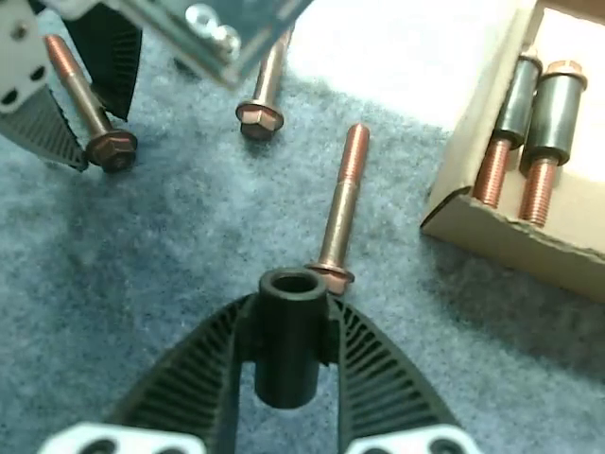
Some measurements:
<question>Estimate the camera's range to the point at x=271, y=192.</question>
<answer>It's roughly 0.179 m from the lens.</answer>
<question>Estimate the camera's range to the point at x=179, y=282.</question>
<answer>It's roughly 0.168 m from the lens.</answer>
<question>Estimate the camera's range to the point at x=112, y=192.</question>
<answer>It's roughly 0.177 m from the lens.</answer>
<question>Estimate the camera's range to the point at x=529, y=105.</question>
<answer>It's roughly 0.176 m from the lens.</answer>
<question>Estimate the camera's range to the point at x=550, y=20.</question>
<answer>It's roughly 0.203 m from the lens.</answer>
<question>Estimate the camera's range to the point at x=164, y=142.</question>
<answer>It's roughly 0.184 m from the lens.</answer>
